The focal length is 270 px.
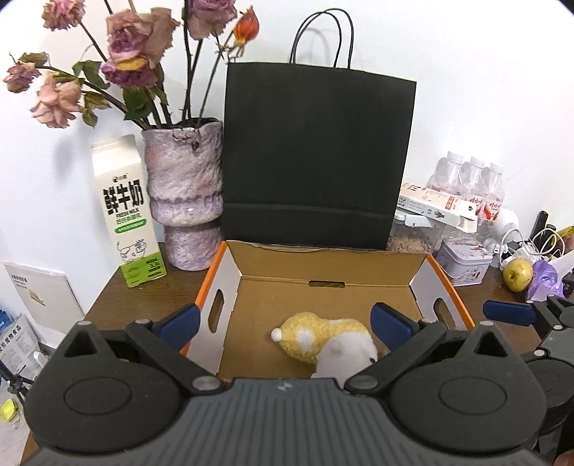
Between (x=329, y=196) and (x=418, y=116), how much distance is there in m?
0.246

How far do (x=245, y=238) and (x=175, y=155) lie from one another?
0.528 ft

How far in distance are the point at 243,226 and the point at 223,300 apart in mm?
115

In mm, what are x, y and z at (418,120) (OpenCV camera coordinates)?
(244, -217, 411)

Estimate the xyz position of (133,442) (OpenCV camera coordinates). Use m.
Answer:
(-0.029, 0.039, 0.034)

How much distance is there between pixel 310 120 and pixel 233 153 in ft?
0.367

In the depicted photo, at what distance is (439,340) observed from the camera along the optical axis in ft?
0.256

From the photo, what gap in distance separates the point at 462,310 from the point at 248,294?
305 mm

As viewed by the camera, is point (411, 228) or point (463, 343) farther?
point (411, 228)

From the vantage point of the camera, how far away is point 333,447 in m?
0.039

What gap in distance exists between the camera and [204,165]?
352 millimetres

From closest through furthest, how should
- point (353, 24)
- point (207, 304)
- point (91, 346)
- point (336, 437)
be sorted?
1. point (336, 437)
2. point (91, 346)
3. point (207, 304)
4. point (353, 24)

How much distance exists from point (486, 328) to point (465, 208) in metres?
0.370

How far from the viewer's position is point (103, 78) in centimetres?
27.8

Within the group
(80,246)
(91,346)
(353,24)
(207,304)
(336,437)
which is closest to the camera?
(336,437)

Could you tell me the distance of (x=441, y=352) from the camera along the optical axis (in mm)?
79

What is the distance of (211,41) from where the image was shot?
0.344m

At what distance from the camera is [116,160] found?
304 millimetres

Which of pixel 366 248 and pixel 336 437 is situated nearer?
pixel 336 437

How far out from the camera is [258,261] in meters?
0.410

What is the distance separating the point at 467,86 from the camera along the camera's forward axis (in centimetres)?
36.4

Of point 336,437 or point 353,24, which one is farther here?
point 353,24

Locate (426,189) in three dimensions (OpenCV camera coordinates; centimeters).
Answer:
(25.4, -8.9, 42.9)
